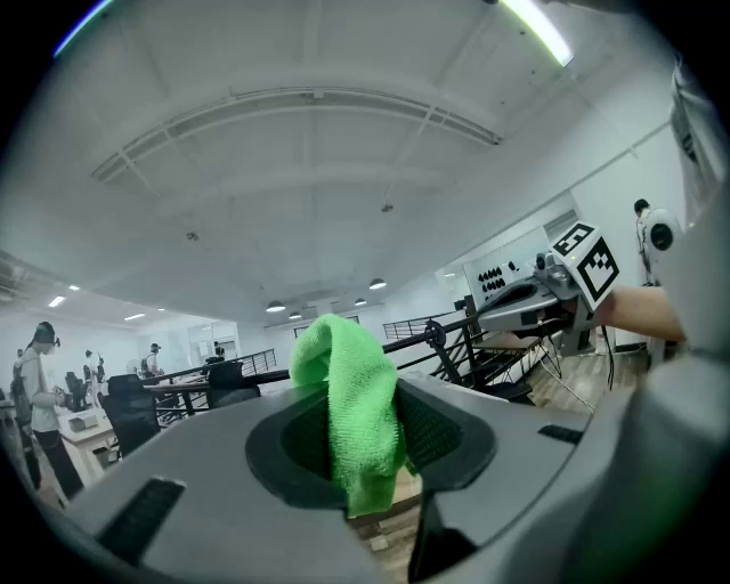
Need depth of point (404, 164) from the camera.
Answer: 2.55 m
How far is it from point (306, 180) over to point (281, 227)?
Answer: 1.27 m
what depth is point (306, 180) at
Answer: 2.44 m
